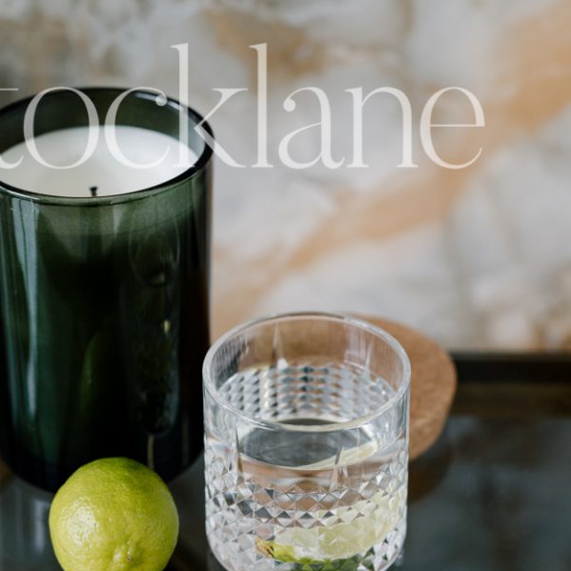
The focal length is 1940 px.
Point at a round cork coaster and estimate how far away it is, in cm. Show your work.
Location: (424, 382)
Opposite edges: (411, 327), (436, 438)
Apparent size = √((436 - 411)² + (438 - 327)²) = 114 px
Physical size ≈ 4.9 cm
Distance = focal length · physical size / apparent size = 1940 · 4.9 / 114 = 83.4 cm
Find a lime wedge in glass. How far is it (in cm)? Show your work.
Location: (336, 533)
Opposite edges: (266, 555), (399, 511)
Apparent size = √((399 - 266)² + (555 - 511)²) = 140 px
Physical size ≈ 5.4 cm
Distance = focal length · physical size / apparent size = 1940 · 5.4 / 140 = 74.8 cm
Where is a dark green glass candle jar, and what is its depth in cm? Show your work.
Location: (94, 295)
Opposite edges: (91, 91), (94, 458)
Apparent size = √((94 - 91)² + (458 - 91)²) = 367 px
Physical size ≈ 14.4 cm
Distance = focal length · physical size / apparent size = 1940 · 14.4 / 367 = 76.1 cm
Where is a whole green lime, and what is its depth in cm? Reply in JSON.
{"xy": [113, 525], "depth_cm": 72.6}
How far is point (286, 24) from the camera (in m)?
0.83
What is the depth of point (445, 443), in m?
0.83
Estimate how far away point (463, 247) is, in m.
0.87
